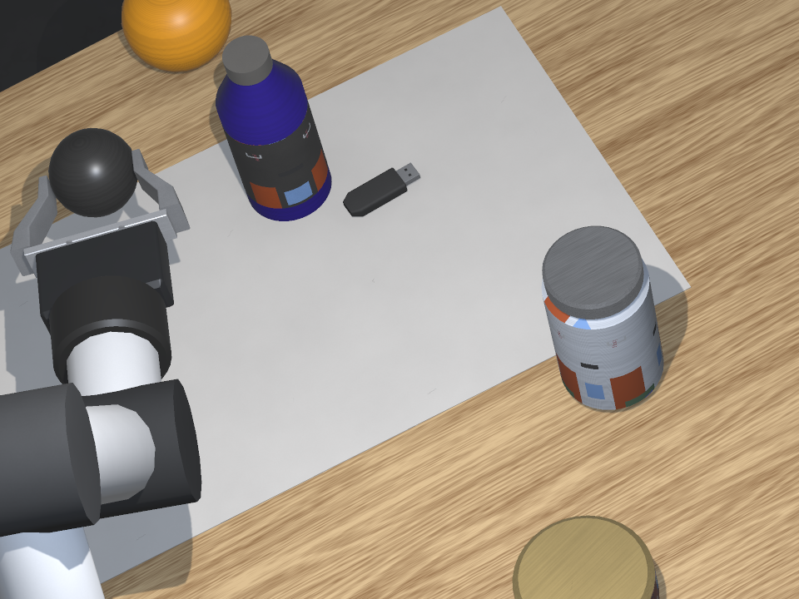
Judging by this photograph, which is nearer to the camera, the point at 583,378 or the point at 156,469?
the point at 156,469

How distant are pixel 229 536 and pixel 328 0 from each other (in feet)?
1.391

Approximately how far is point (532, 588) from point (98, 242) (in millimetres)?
342

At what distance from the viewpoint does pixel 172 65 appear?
82.41 inches

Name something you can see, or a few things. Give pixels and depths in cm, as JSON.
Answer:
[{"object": "bottle", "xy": [271, 132], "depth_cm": 196.2}, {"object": "ball", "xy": [92, 172], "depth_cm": 192.7}]

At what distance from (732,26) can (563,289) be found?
32.3 cm

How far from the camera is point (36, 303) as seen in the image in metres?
2.038

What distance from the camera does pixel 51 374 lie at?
200.4cm

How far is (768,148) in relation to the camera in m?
2.010

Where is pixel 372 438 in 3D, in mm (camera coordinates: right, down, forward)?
(-17, 88, 1937)

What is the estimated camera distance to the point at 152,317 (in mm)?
1836

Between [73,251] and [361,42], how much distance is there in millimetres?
317

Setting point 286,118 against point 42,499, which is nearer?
point 42,499

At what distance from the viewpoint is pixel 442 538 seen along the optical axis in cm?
189.0

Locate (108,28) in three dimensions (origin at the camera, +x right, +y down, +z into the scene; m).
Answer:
(-0.316, -0.295, 3.352)

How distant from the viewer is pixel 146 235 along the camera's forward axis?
188.8 centimetres

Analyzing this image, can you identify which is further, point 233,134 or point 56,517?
point 233,134

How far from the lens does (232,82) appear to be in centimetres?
195.0
